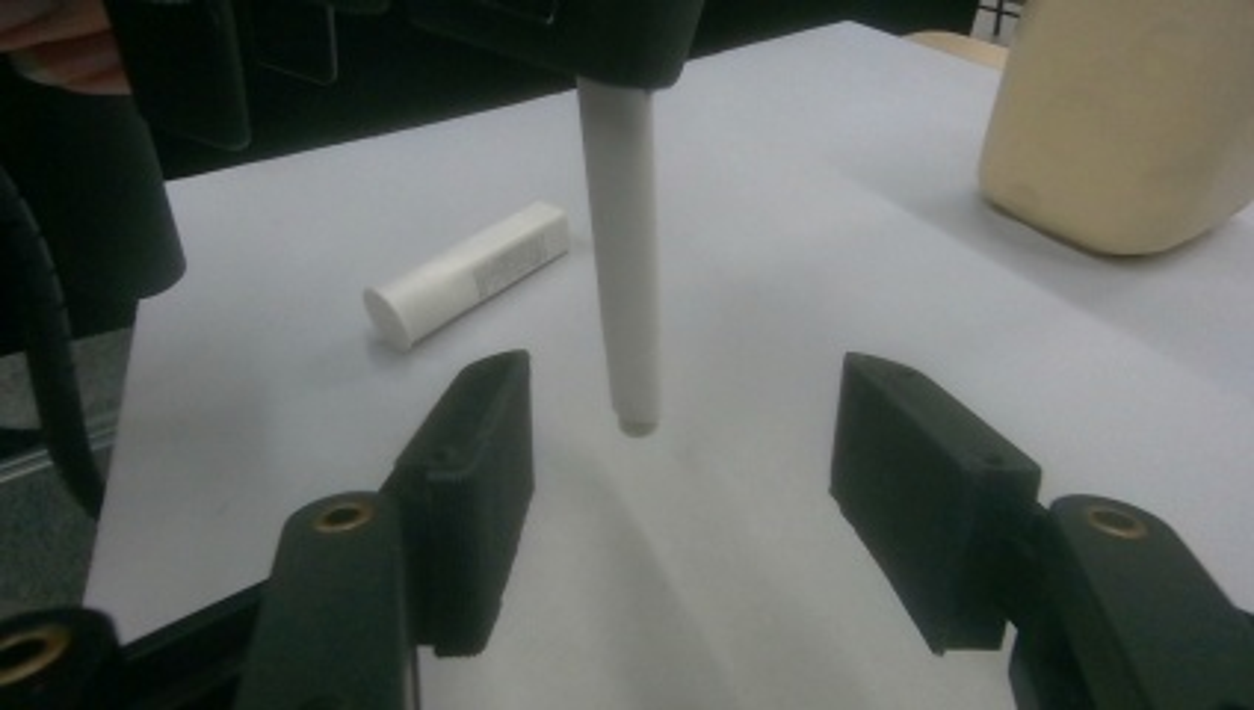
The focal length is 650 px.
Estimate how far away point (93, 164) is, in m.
0.144
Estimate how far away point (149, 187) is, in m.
0.155
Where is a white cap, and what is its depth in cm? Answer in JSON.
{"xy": [465, 273], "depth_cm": 25.2}
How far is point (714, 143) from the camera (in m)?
0.361
